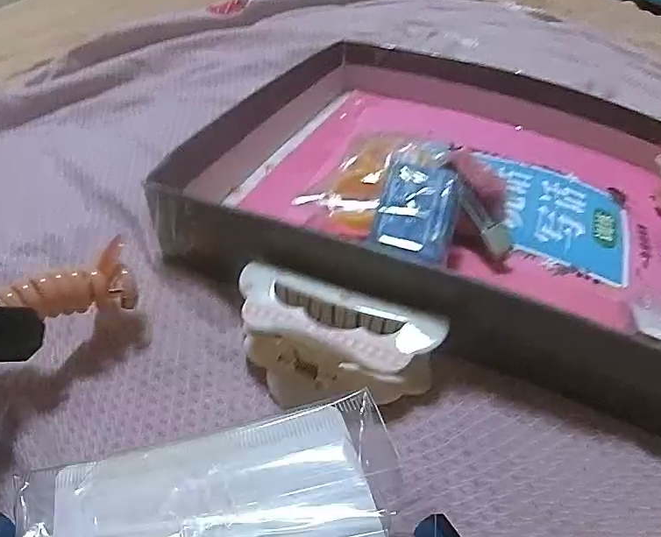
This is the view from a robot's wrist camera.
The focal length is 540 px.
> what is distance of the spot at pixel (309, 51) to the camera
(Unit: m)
roughly 0.429 m
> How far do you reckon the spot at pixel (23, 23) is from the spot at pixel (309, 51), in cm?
roughly 73.2 cm
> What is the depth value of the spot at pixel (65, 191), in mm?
roughly 279 mm
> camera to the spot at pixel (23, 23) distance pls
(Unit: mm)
roughly 826 mm
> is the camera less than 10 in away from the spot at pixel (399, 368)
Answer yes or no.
yes
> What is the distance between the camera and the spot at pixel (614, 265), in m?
roughly 0.236 m
